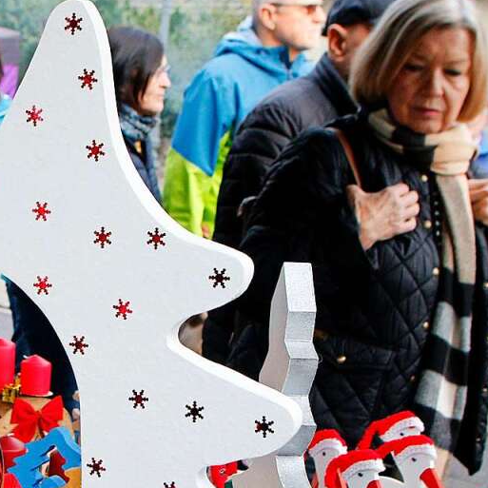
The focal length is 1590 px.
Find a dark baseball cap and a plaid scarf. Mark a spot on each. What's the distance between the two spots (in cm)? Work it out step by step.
Dark baseball cap: pixel (363, 1), depth: about 360.2 cm
Plaid scarf: pixel (454, 270), depth: about 301.7 cm
Offset in the image plane: about 60.7 cm
Depth offset = 360.2 - 301.7 = 58.5 cm
Total distance = sqrt(offset in the image plane^2 + depth offset^2) = sqrt(60.7^2 + 58.5^2) = 84.3 cm
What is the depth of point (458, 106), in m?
3.052
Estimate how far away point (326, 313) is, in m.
3.015
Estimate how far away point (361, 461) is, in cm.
227.9
